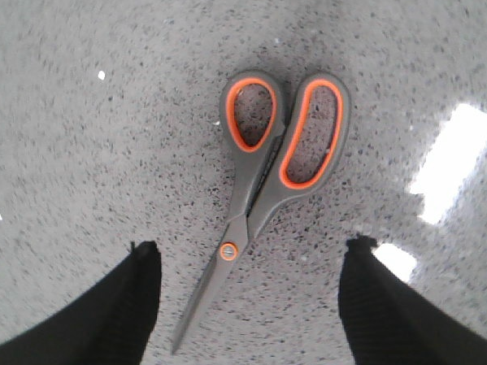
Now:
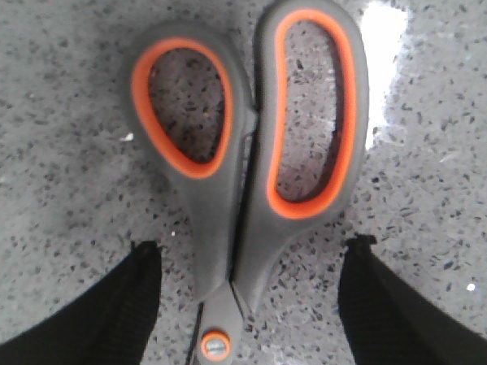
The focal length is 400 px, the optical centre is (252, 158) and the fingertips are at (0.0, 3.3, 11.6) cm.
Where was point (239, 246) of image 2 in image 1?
[256, 198]
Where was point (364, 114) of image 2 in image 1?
[341, 143]
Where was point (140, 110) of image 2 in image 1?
[227, 110]
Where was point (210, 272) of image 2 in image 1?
[237, 206]
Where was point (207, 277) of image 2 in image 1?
[235, 209]
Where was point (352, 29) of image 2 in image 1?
[346, 96]
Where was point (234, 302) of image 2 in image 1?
[246, 229]
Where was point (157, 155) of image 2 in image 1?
[228, 135]
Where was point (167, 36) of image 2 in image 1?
[252, 76]
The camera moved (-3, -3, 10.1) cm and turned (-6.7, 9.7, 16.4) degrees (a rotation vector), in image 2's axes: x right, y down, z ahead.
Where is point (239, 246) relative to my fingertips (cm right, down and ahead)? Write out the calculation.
Same point in image 1: (256, 198)
Lens distortion: small
Without the rotation = (256, 198) rotated by (6.7, -9.7, -16.4) degrees = (193, 159)
Disparity in y = 159 - 246 = -87 px
Pixels from centre = 159 - 158 = 1 px
Depth = (focal length × move down - pixels from centre × move ahead) / disparity = (400 × (-3) - 1 × 10.1) / (-87) = (-1200 - 10.1) / (-87) = -1210.1 / (-87) = 13.9 cm
Right of the camera = (x - centre x) × depth / focal length = (239 - 252) × 13.9 / 400 = -0.5 cm
Down from the camera = (y - centre y) × depth / focal length = (246 - 158) × 13.9 / 400 = 3.1 cm
Offset = (right, down, depth) - fingertips = (-0.5, 3.1, 13.9) - (0.0, 3.3, 11.6) = (-0.5, -0.2, 2.3) cm
If I closed now, would that point be between the fingertips? no
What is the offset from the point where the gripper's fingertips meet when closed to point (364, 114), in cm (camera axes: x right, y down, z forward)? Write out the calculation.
Same point in image 1: (341, 143)
Lens distortion: small
Without the rotation = (341, 143) rotated by (6.7, -9.7, -16.4) degrees = (259, 82)
Disparity in x = 259 - 364 = -105 px
Pixels from centre = 259 - 252 = 7 px
Depth = (focal length × move right - pixels from centre × move ahead) / disparity = (400 × (-3) - 7 × 10.1) / (-105) = (-1200 - 70.7) / (-105) = -1270.7 / (-105) = 12.1 cm
Right of the camera = (x - centre x) × depth / focal length = (364 - 252) × 12.1 / 400 = 3.4 cm
Down from the camera = (y - centre y) × depth / focal length = (114 - 158) × 12.1 / 400 = -1.3 cm
Offset = (right, down, depth) - fingertips = (3.4, -1.3, 12.1) - (0.0, 3.3, 11.6) = (3.4, -4.6, 0.5) cm
If I closed now, would that point be between the fingertips? no
